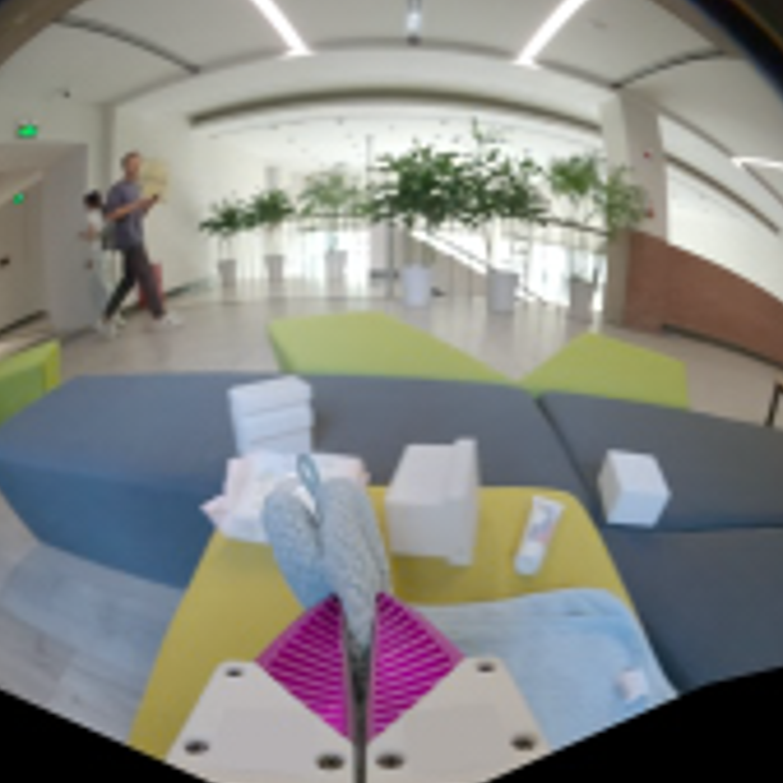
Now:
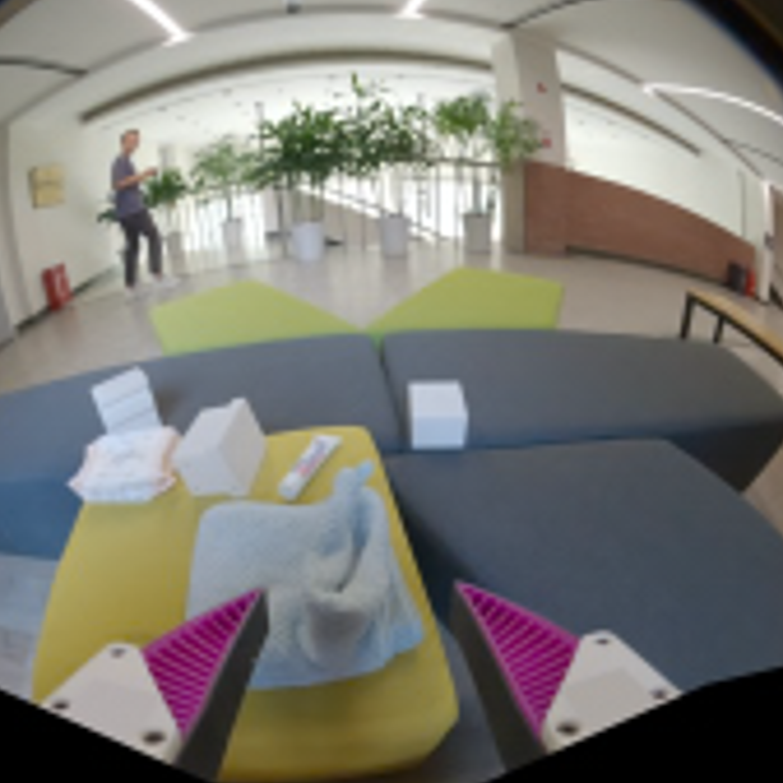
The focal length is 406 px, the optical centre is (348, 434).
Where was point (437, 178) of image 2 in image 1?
[544, 238]
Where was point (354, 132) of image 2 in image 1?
[471, 178]
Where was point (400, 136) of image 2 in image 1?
[516, 190]
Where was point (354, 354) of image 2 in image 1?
[520, 408]
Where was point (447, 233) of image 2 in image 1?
[548, 298]
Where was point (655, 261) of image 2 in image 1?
[739, 346]
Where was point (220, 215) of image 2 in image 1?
[323, 245]
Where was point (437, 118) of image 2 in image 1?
[551, 175]
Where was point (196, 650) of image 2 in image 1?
on the gripper
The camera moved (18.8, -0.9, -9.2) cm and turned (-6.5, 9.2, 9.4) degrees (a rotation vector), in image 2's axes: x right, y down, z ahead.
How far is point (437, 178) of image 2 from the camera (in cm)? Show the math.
Same point in image 1: (544, 238)
Lens distortion: too large to triangulate
Estimated depth: about 410.5 cm
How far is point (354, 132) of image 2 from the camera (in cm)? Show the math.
Same point in image 1: (471, 178)
Lens distortion: too large to triangulate
Estimated depth: about 316.3 cm
